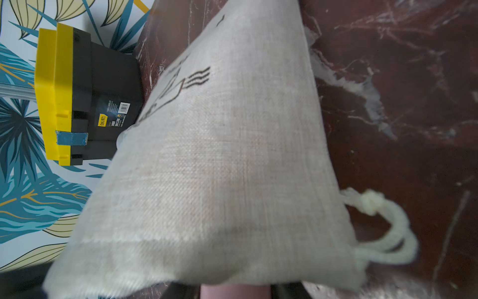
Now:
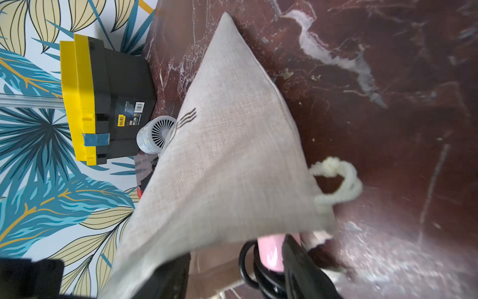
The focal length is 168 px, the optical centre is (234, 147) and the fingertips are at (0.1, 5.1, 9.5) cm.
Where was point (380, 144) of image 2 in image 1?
[388, 180]
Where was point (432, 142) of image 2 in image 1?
[450, 186]
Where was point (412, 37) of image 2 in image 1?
[428, 66]
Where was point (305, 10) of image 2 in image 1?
[309, 25]
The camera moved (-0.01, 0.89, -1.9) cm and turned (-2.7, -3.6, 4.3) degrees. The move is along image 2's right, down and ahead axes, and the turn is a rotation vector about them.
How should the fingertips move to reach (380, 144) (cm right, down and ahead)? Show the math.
Match in image 1: (388, 180)
Lens distortion: small
With the camera's turn undone = (388, 180) rotated by (2.7, 3.6, -4.3) degrees = (409, 161)
Disparity in x = 409 - 380 = 29 px
Pixels from centre = 409 - 234 = 175 px
Depth = (focal length * move right - pixels from centre * move ahead) / disparity = (168 * (-0.01) - 175 * (-1.9)) / 29 = (-1.68 - (-332.5)) / 29 = 330.82 / 29 = 11.4 cm
Right of the camera = (x - centre x) * depth / focal length = (380 - 234) * 11.4 / 168 = 9.9 cm
Down from the camera = (y - centre y) * depth / focal length = (144 - 147) * 11.4 / 168 = -0.2 cm
From the fingertips = (right, down, depth) - fingertips = (9.9, -0.2, 11.4) - (0.1, 5.1, 9.5) = (9.8, -5.3, 1.9) cm
Would the fingertips close on that exact spot? no
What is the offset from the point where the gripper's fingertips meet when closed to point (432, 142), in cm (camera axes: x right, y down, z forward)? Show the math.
Match in image 1: (450, 186)
Lens distortion: small
With the camera's turn undone = (450, 186) rotated by (2.7, 3.6, -4.3) degrees = (481, 163)
Disparity in x = 481 - 432 = 49 px
Pixels from centre = 481 - 234 = 247 px
Depth = (focal length * move right - pixels from centre * move ahead) / disparity = (168 * (-0.01) - 247 * (-1.9)) / 49 = (-1.68 - (-469.3)) / 49 = 467.62 / 49 = 9.5 cm
Right of the camera = (x - centre x) * depth / focal length = (432 - 234) * 9.5 / 168 = 11.2 cm
Down from the camera = (y - centre y) * depth / focal length = (142 - 147) * 9.5 / 168 = -0.3 cm
From the fingertips = (right, down, depth) - fingertips = (11.2, -0.3, 9.5) - (0.1, 5.1, 9.5) = (11.1, -5.4, 0.0) cm
Would the fingertips close on that exact spot? no
